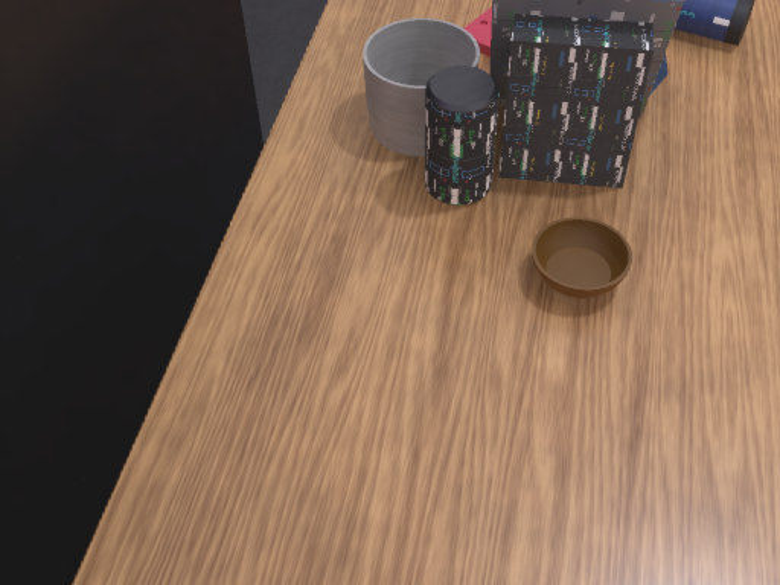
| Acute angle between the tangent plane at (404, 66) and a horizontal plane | 87 deg |
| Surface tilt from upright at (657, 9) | 24 deg |
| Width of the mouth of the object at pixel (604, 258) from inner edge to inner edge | 0.08 meters |
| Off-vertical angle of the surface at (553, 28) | 90 deg |
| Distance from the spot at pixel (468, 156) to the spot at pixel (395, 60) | 0.19 meters |
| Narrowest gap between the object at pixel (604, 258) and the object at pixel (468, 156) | 0.08 meters |
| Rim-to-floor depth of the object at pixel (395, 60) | 0.08 meters |
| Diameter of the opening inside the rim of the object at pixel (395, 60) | 0.11 meters |
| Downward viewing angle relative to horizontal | 50 deg |
